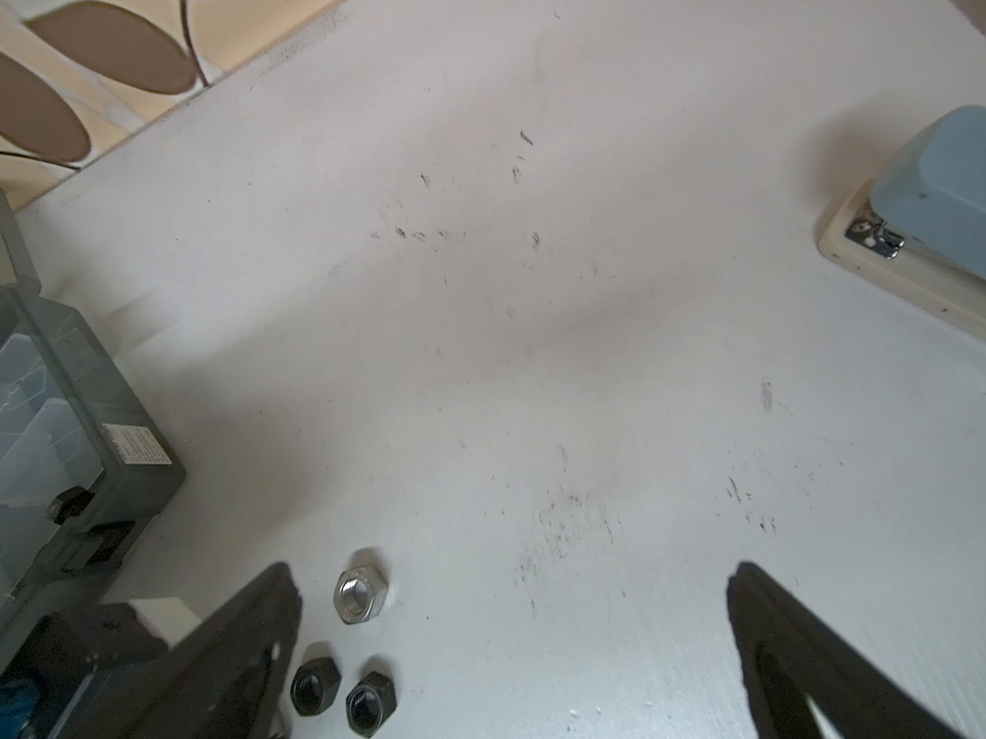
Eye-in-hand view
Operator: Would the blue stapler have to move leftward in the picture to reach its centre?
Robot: yes
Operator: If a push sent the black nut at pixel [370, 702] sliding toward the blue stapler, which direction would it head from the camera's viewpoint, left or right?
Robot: right
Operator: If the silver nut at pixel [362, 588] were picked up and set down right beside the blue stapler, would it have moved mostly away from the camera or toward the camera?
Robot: toward the camera
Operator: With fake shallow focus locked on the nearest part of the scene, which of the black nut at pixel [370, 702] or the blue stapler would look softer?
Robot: the black nut
